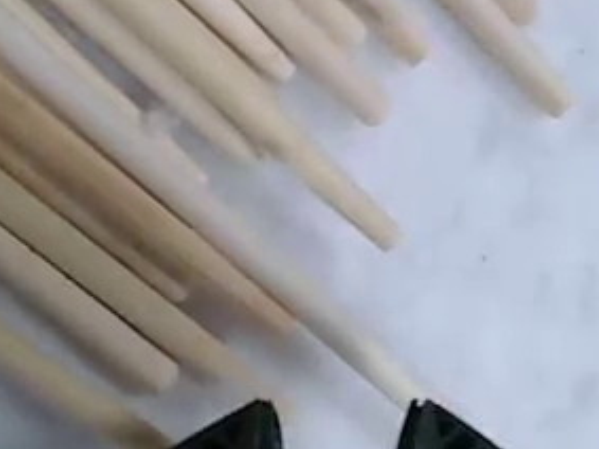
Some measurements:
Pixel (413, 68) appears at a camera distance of 0.162m.
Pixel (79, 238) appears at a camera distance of 0.138m.
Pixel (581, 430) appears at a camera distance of 0.166m.
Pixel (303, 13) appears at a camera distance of 0.151m.
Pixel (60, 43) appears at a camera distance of 0.140m.
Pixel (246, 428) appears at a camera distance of 0.126m.
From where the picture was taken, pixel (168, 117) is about 0.146m away.
